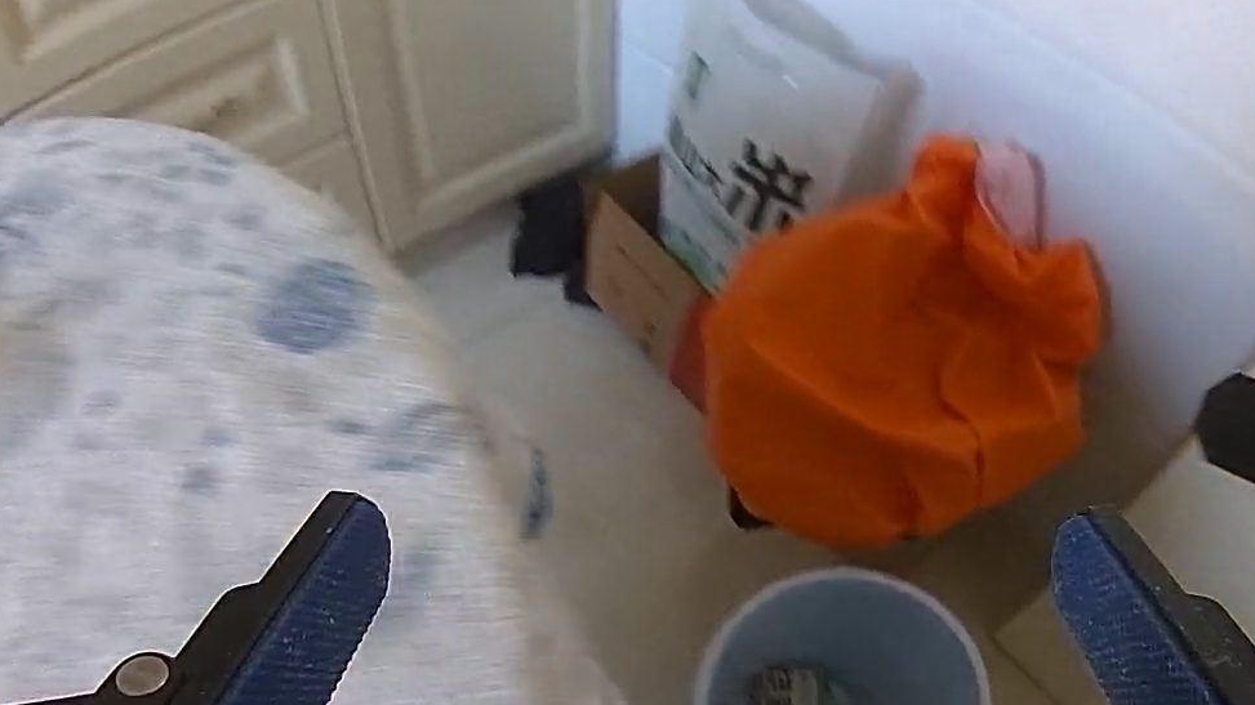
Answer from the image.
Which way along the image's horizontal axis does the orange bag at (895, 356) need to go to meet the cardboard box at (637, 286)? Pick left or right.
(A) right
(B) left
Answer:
(B) left
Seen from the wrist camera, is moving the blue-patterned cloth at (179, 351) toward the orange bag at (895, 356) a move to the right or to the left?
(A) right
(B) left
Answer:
(A) right
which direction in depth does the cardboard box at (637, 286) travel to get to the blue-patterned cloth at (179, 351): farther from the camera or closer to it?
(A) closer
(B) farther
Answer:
(A) closer
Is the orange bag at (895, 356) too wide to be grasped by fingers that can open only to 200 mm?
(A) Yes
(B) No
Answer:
(A) Yes
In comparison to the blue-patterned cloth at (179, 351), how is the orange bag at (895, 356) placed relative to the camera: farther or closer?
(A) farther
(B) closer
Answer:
(A) farther
